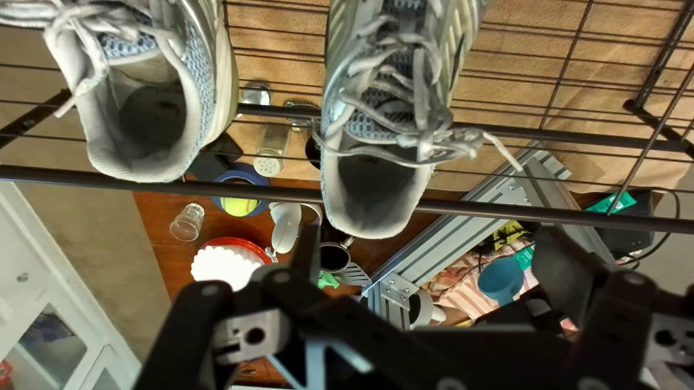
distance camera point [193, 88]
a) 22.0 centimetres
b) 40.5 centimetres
a)
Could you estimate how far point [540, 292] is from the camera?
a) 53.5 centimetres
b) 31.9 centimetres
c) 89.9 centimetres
a)
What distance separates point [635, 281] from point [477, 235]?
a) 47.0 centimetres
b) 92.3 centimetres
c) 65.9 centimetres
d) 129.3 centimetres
c)
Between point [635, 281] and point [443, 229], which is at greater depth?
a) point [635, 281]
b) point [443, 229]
b)
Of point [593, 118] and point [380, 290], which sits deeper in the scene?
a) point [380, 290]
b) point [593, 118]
a)
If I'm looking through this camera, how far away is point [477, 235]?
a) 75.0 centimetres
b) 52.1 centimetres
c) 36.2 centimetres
a)
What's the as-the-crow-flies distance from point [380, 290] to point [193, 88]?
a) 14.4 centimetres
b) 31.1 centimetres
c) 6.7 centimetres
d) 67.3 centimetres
d)
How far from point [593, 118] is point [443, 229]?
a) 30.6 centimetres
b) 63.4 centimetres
a)
